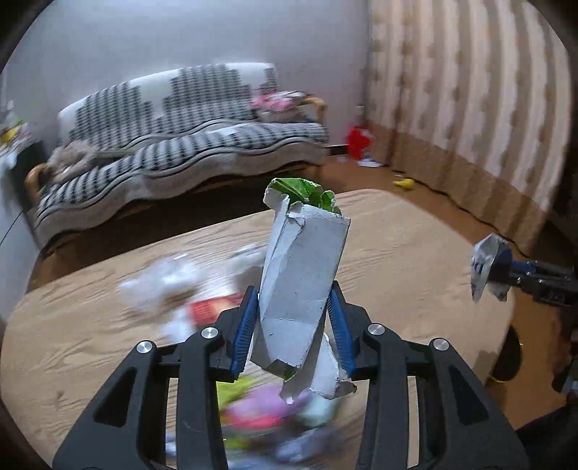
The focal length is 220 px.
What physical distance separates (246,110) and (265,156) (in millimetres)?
583

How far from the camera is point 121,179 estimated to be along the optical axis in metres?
0.705

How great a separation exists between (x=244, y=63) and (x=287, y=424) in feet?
5.979

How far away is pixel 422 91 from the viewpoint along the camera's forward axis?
1.395m

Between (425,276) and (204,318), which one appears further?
(425,276)

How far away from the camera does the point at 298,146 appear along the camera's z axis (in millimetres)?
1085

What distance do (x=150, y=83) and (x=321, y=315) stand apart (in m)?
1.588

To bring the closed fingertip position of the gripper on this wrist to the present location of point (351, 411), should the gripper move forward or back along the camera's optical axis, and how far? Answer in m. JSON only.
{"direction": "forward", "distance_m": 0.052}

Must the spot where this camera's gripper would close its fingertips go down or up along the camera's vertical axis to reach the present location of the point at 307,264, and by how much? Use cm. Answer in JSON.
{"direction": "up", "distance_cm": 2.0}

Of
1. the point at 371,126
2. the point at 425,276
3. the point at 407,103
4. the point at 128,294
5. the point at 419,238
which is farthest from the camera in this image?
the point at 371,126

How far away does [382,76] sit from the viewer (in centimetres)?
164.4

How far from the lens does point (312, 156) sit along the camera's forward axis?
1165 mm

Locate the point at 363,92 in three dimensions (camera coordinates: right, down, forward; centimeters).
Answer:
(80.2, -154.5, 196.4)

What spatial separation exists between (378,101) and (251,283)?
230.0cm

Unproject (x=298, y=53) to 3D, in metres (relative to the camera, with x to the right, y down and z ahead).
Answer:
(0.072, -1.529, 1.424)

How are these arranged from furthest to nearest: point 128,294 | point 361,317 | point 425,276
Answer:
point 425,276 → point 128,294 → point 361,317

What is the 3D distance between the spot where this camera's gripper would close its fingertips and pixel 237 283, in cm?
20.7

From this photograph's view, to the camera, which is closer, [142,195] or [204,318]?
[204,318]

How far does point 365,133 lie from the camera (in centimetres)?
213.3

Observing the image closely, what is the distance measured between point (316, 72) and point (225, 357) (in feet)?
7.147

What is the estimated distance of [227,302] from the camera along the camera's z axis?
0.272 metres

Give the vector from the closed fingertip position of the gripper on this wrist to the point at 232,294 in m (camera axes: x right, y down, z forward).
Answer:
(-0.086, 0.057, 0.187)

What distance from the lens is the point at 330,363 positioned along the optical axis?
8.8 cm

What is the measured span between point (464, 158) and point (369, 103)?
1.153 metres

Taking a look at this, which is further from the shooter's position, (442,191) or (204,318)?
(442,191)

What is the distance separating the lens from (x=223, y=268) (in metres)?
0.361

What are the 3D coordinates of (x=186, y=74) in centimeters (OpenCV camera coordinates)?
(-67.8, -103.8, 105.2)
